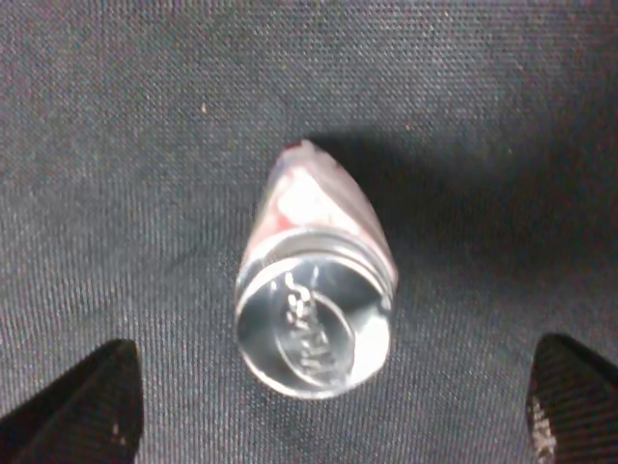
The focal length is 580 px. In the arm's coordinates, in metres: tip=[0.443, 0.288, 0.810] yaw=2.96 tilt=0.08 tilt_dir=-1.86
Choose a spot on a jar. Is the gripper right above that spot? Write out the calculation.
Jar: at (315, 291)
Where the gripper would land: (330, 378)
Offset right in the picture: about -0.004 m
Offset up in the picture: about 0.022 m
Picture right, in the arm's axes = (cos(yaw), sin(yaw)) = (cos(2.96), sin(2.96)) = (-0.984, 0.181)
Picture up, in the arm's axes = (-sin(yaw), cos(yaw)) = (-0.181, -0.984)
Move = offset right * picture right + offset up * picture up = -0.004 * (-0.984, 0.181) + 0.022 * (-0.181, -0.984) = (0.000, -0.022) m
Goal = tip + move = (0.443, 0.288) + (0.000, -0.022) = (0.443, 0.266) m
Length of the move = sqrt(0.000^2 + (-0.022)^2) = 0.022 m
Lined up (within 0.02 m)? 0.022 >= 0.02, so no
